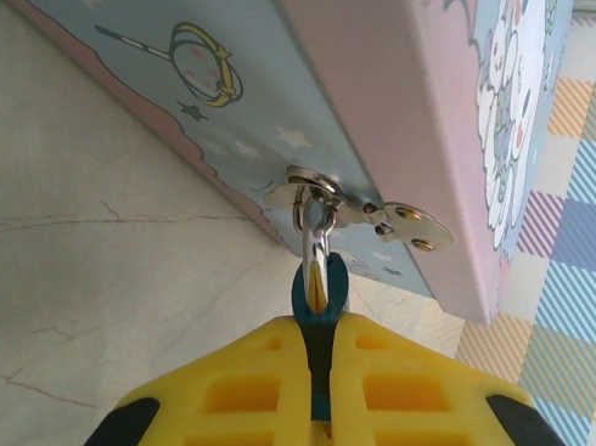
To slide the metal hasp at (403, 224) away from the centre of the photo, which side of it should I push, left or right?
left
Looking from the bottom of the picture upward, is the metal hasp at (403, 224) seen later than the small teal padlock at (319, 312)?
yes
